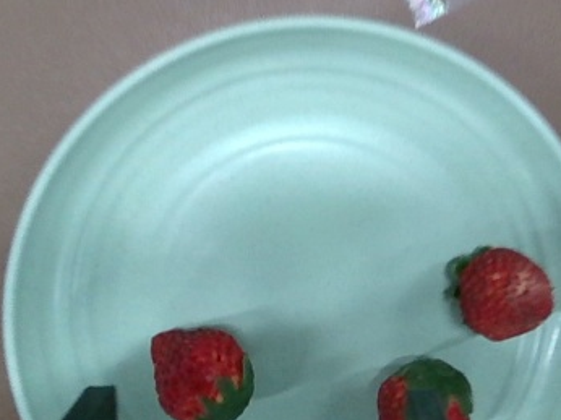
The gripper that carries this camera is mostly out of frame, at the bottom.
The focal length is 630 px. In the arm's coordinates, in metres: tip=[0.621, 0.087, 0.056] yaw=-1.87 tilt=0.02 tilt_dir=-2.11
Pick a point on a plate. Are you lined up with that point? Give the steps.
Plate: pixel (279, 184)
Spot straight below the gripper: (268, 332)
Offset right in the image ≈ 0.005 m
Offset up in the image ≈ 0.054 m
Image right, in the arm's axes = (cos(yaw), sin(yaw)) = (cos(-1.87), sin(-1.87)) = (-0.295, -0.956)
Image up, in the arm's axes = (-sin(yaw), cos(yaw)) = (0.956, -0.295)
Move = offset right × image right + offset up × image up = 0.005 × (-0.295, -0.956) + 0.054 × (0.956, -0.295) = (0.050, -0.021) m
Target = tip + move = (0.621, 0.087) + (0.050, -0.021) = (0.671, 0.066) m
Distance to move = √(0.050² + (-0.021)²) = 0.054 m
Lined up (within 0.02 m)? 0.054 ≥ 0.02, so no
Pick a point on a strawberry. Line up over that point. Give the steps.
Strawberry: pixel (203, 370)
Spot straight below the gripper: (268, 332)
Offset right in the image ≈ -0.021 m
Offset up in the image ≈ -0.004 m
Image right, in the arm's axes = (cos(yaw), sin(yaw)) = (cos(-1.87), sin(-1.87)) = (-0.295, -0.956)
Image up, in the arm's axes = (-sin(yaw), cos(yaw)) = (0.956, -0.295)
Move = offset right × image right + offset up × image up = -0.021 × (-0.295, -0.956) + (-0.004) × (0.956, -0.295) = (0.002, 0.021) m
Target = tip + move = (0.621, 0.087) + (0.002, 0.021) = (0.623, 0.108) m
Distance to move = √(0.002² + 0.021²) = 0.021 m
Lined up to begin with (within 0.02 m)? 0.021 ≥ 0.02, so no
